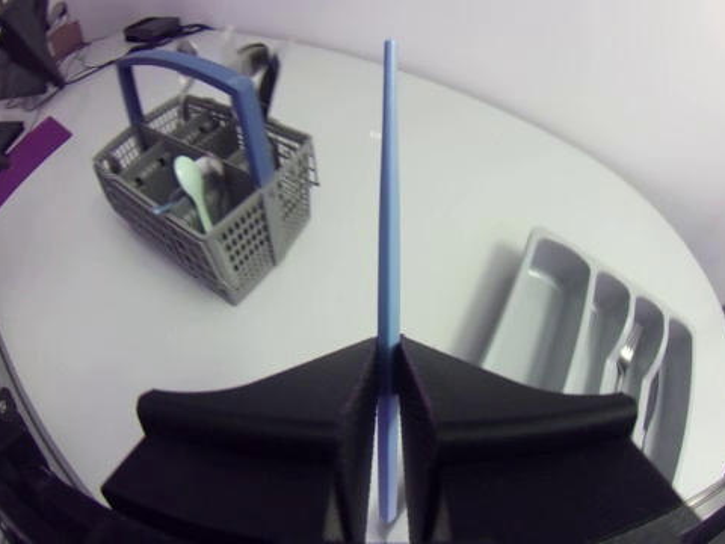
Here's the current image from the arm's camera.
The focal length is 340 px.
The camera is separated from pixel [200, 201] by 27.8 centimeters.
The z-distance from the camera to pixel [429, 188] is 45.4 centimeters.
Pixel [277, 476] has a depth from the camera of 3.9 centimeters.
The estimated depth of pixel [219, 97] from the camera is 55.5 centimeters.
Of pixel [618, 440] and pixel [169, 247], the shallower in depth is pixel [618, 440].
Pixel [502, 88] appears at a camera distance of 59.2 centimeters.
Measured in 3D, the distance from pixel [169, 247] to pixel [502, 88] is 66.0 centimeters.
